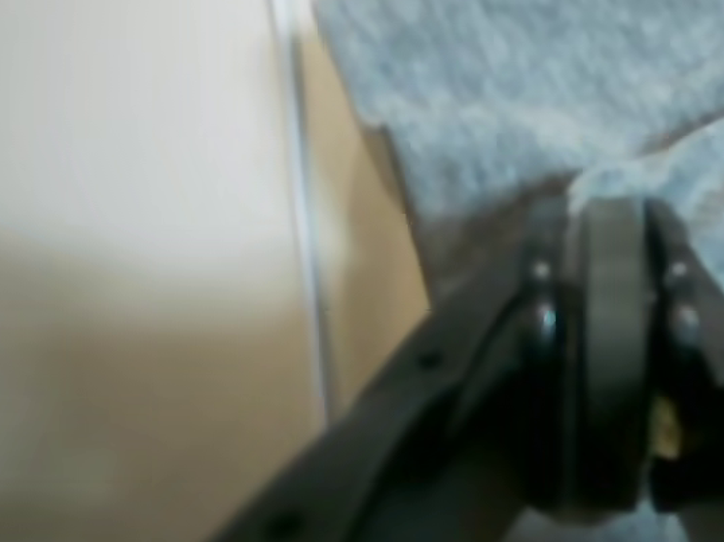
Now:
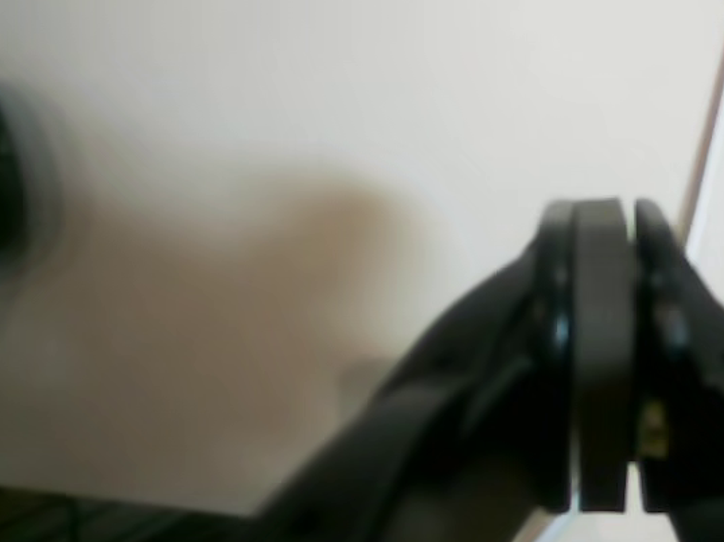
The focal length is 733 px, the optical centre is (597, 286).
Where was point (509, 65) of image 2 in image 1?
[98, 234]
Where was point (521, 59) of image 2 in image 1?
[107, 226]
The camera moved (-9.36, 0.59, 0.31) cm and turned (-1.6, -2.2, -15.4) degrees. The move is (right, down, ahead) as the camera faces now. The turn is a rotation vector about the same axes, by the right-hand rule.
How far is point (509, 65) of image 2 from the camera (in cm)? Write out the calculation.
In image 1: (98, 234)
Lens distortion: small
With the camera's turn undone = (98, 234) rotated by (1.6, 2.2, 15.4) degrees = (169, 91)
Parallax in x = 169 − 509 = -340 px
Pixels from centre = 169 − 597 = -428 px
Depth = (focal length × move right − pixels from centre × move ahead) / parallax = (733 × (-9.36) − (-428) × 0.31) / (-340) = (-6860.88 − (-132.68)) / (-340) = -6728.2 / (-340) = 19.8 cm
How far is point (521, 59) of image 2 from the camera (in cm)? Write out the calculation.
In image 1: (107, 226)
Lens distortion: small
With the camera's turn undone = (107, 226) rotated by (1.6, 2.2, 15.4) degrees = (179, 85)
Parallax in x = 179 − 521 = -342 px
Pixels from centre = 179 − 597 = -418 px
Depth = (focal length × move right − pixels from centre × move ahead) / parallax = (733 × (-9.36) − (-418) × 0.31) / (-342) = (-6860.88 − (-129.58)) / (-342) = -6731.3 / (-342) = 19.7 cm
